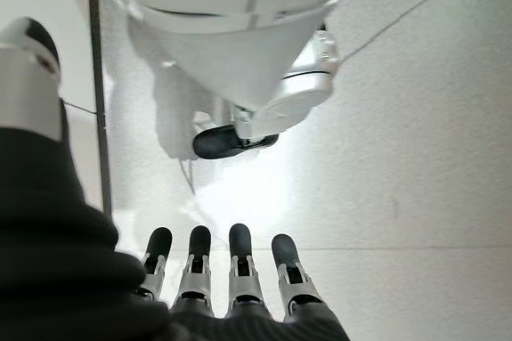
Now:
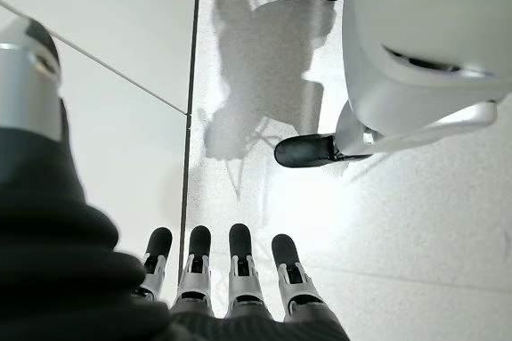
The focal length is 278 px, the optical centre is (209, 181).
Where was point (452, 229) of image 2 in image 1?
[350, 199]
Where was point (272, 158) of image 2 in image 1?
[192, 151]
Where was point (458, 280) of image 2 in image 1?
[360, 243]
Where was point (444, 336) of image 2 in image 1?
[355, 293]
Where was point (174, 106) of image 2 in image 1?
[79, 106]
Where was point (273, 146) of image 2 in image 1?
[191, 140]
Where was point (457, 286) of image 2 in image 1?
[360, 248]
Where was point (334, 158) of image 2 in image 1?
[244, 146]
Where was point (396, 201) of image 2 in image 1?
[303, 181]
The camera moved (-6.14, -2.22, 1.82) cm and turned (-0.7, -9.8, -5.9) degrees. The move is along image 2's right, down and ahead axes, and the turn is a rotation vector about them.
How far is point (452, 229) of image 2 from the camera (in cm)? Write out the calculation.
In image 1: (350, 199)
Lens distortion: too large to triangulate
Depth ≈ 61.6 cm
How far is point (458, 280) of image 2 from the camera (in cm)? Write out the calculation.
In image 1: (360, 243)
Lens distortion: too large to triangulate
Depth ≈ 62.0 cm
